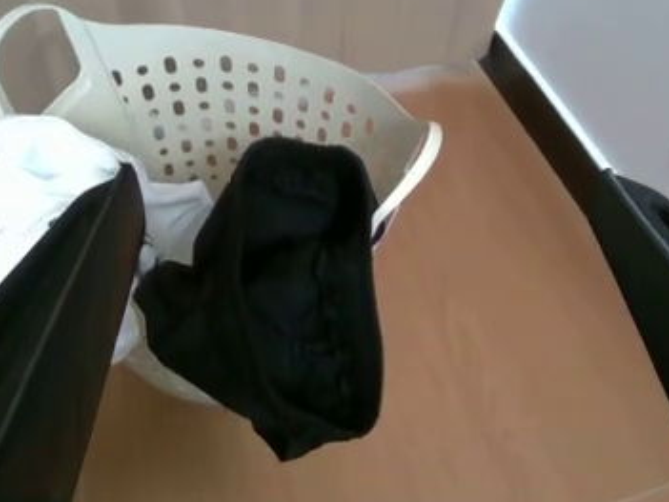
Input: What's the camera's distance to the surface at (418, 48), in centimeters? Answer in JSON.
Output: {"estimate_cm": 118}
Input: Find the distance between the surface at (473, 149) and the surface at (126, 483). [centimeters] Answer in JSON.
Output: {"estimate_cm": 77}
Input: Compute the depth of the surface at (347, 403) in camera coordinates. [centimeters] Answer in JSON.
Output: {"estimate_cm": 47}
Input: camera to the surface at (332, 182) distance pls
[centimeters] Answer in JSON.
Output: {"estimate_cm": 54}
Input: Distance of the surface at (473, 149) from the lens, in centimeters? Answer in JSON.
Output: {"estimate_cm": 112}
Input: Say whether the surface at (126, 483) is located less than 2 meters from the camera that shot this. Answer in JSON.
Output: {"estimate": true}
